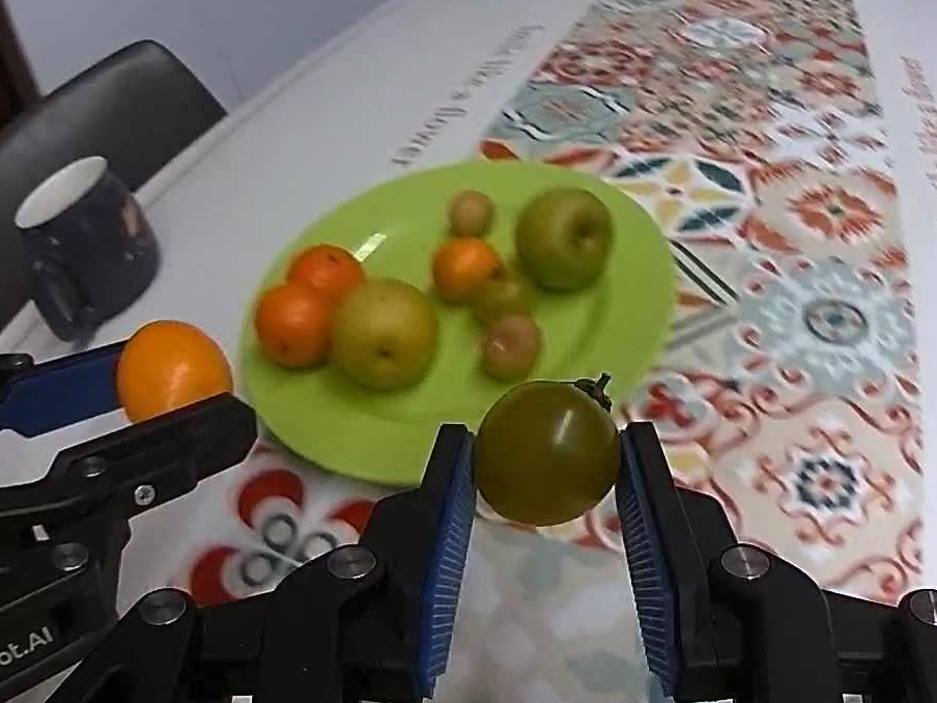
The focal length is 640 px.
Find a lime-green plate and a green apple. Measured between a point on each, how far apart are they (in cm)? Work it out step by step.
Lime-green plate: at (607, 326), depth ≈ 29.4 cm
Green apple: at (562, 236), depth ≈ 30.1 cm
Gap in the image plane ≈ 4.6 cm
Depth gap = 30.1 - 29.4 = 0.7 cm
Distance = sqrt(gap in the image plane^2 + depth gap^2) = sqrt(4.6^2 + 0.7^2) = 4.7 cm
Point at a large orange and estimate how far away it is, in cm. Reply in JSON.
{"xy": [170, 363], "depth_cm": 14.1}
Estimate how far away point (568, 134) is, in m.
0.457
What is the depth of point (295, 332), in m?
0.274
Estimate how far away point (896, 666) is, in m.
0.062
